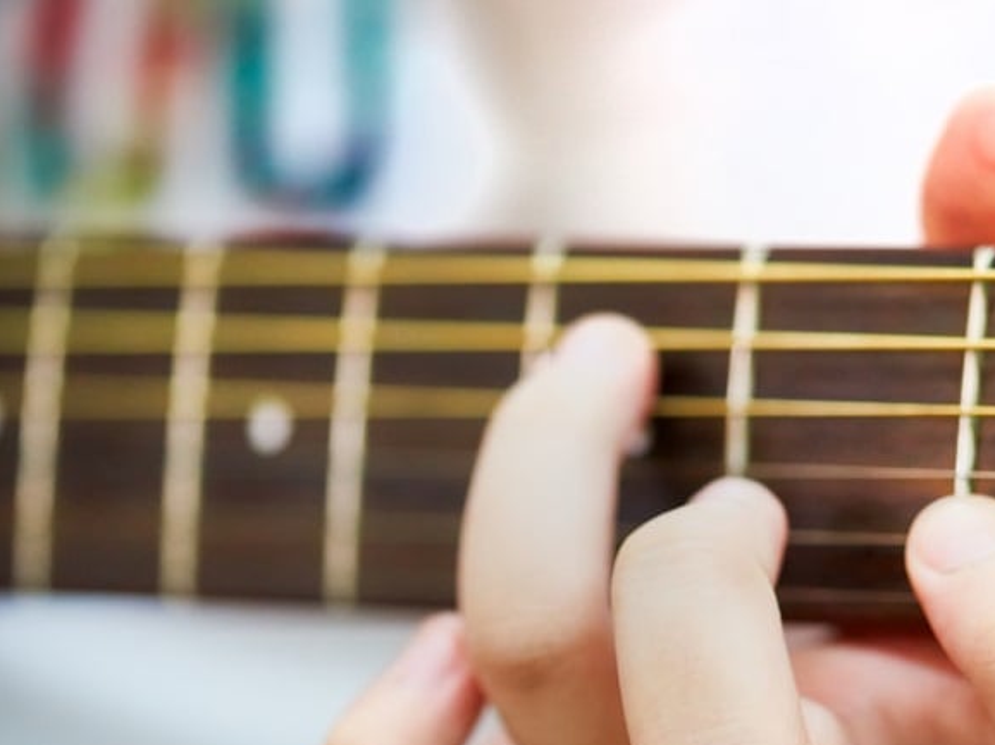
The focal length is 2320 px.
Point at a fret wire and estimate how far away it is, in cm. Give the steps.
Pixel: (348, 425)
Edge pixels: (334, 606), (364, 243)
Size in pixels = √((364 - 334)² + (606 - 243)²) = 364 px
Real size ≈ 4.4 cm
Distance from the camera = focal length × real size / size in pixels = 2320 × 4.4 / 364 = 28.0 cm
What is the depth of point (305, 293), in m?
0.287
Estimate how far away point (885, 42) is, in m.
0.332
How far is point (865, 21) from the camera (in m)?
0.333
